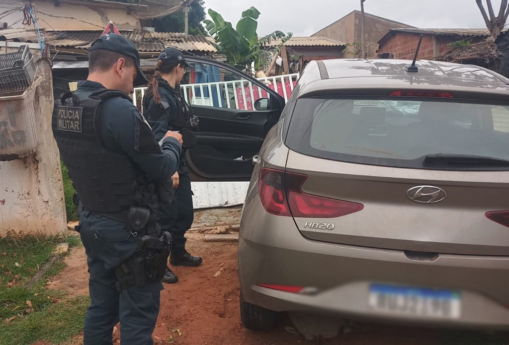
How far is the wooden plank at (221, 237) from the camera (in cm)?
448.4
